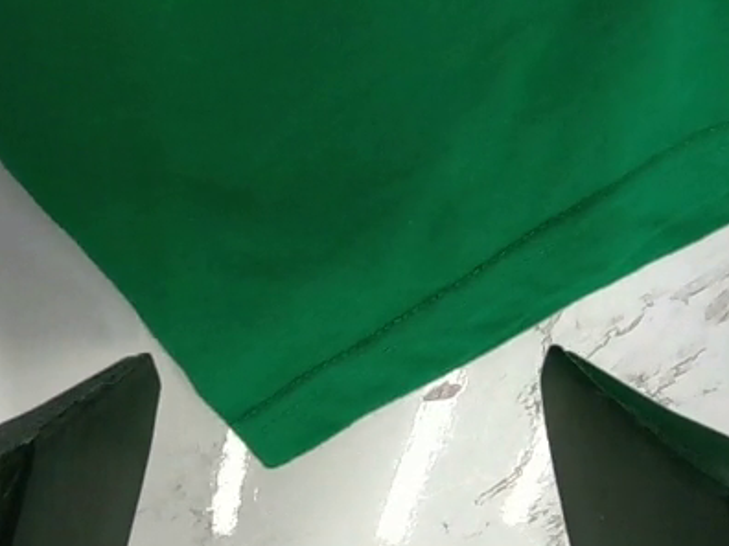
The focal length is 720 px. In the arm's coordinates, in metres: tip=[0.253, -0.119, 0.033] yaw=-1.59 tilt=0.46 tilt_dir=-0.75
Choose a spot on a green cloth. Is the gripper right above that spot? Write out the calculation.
Green cloth: at (361, 100)
Going straight down, the gripper lands at: (313, 313)
Error right in the picture ≈ 0.012 m
Error up in the picture ≈ 0.050 m
Picture right, in the arm's axes = (cos(yaw), sin(yaw)) = (cos(-1.59), sin(-1.59)) = (-0.019, -1.000)
Picture up, in the arm's axes = (-sin(yaw), cos(yaw)) = (1.000, -0.019)
Move = error right × picture right + error up × picture up = 0.012 × (-0.019, -1.000) + 0.050 × (1.000, -0.019) = (0.050, -0.013) m
Target = tip + move = (0.253, -0.119) + (0.050, -0.013) = (0.303, -0.132) m
Distance to move = √(0.050² + (-0.013)²) = 0.052 m
Lined up (within 0.02 m)? 0.052 ≥ 0.02, so no
